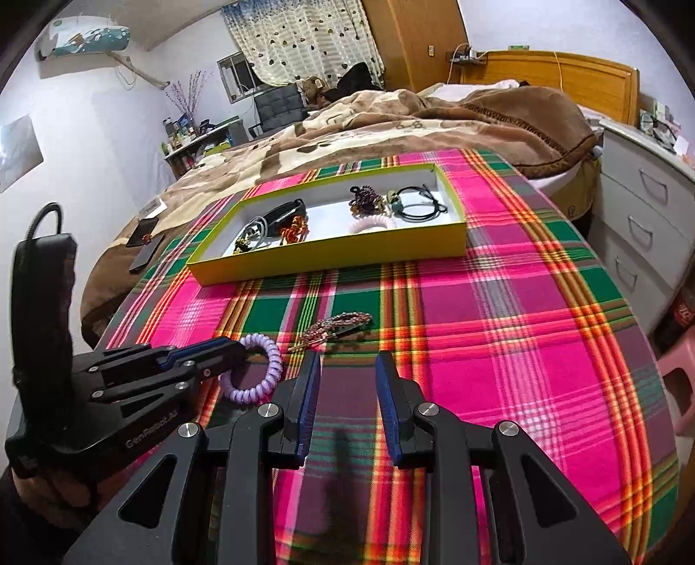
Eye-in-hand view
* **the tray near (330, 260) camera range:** 22.9 centimetres
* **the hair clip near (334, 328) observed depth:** 18.7 centimetres
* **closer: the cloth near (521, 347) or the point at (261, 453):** the point at (261, 453)
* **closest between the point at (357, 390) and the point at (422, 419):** the point at (422, 419)
